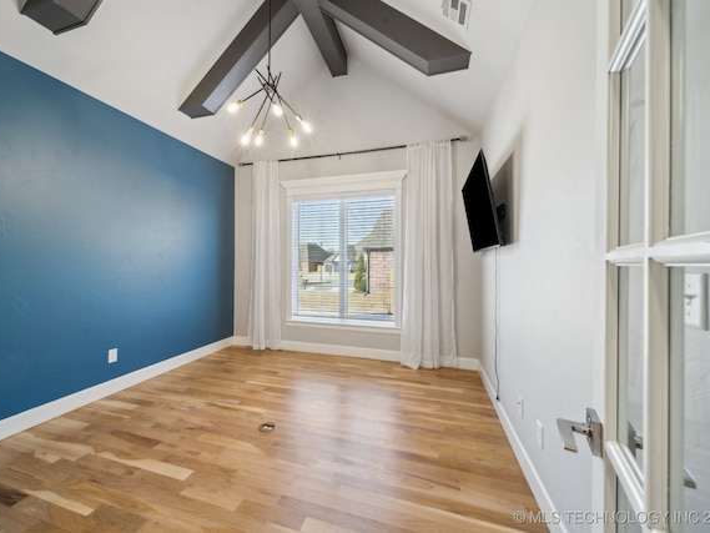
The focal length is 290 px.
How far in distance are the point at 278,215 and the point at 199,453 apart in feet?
9.62

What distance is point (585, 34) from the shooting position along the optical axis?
43.4 inches

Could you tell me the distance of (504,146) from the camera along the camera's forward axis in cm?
225

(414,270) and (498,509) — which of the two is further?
(414,270)

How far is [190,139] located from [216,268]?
170 centimetres

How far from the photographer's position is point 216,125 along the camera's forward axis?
3.51 meters

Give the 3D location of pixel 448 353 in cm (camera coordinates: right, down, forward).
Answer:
(109, 103, 344)

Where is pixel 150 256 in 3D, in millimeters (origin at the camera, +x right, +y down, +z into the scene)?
(-2249, -110, 3011)

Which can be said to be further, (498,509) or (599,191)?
(498,509)

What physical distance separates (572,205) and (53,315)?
3514 millimetres

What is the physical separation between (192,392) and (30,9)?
306 cm

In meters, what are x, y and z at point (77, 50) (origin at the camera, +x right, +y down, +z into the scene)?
(-2.18, -1.70, 2.13)

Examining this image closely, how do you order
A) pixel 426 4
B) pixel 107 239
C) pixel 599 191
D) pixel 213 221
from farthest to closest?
pixel 213 221 > pixel 107 239 > pixel 426 4 > pixel 599 191

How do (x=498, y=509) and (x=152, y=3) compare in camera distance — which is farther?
(x=152, y=3)

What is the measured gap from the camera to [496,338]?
257 centimetres

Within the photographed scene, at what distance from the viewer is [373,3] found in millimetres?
2376

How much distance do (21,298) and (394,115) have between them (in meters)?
3.99

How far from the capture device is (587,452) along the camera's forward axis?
109cm

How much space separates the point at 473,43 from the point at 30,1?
2.97m

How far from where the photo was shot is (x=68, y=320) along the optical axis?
2280 millimetres

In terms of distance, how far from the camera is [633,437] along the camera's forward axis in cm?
58

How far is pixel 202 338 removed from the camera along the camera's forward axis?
3726 mm

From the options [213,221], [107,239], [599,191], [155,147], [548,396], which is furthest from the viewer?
[213,221]
